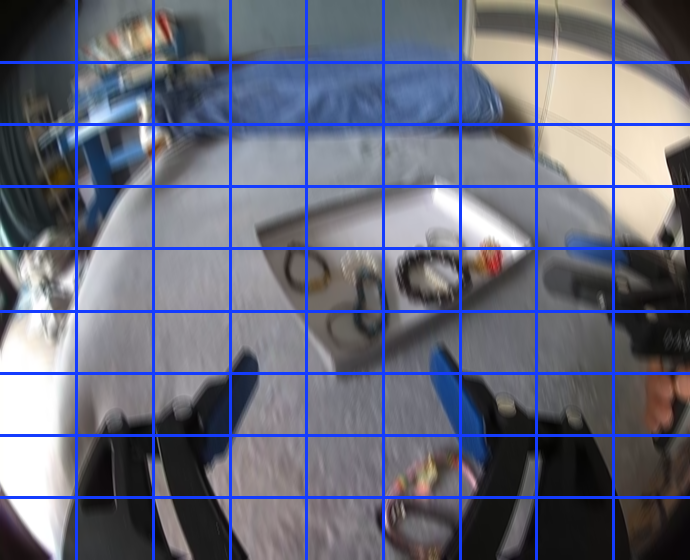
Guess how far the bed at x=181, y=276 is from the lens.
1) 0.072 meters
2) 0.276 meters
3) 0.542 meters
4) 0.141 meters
2
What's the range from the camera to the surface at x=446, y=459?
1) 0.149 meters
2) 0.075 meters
1
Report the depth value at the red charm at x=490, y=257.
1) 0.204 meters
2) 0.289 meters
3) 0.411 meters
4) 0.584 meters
2
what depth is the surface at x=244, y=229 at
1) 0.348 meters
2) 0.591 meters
1
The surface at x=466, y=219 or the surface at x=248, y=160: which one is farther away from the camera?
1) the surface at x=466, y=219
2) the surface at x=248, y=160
2
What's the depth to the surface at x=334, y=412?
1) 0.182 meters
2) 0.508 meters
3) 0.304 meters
1
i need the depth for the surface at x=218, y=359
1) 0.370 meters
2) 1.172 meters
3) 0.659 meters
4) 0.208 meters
4
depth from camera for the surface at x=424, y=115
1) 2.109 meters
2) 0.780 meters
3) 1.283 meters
2
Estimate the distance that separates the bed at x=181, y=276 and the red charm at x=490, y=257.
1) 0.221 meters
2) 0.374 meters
2
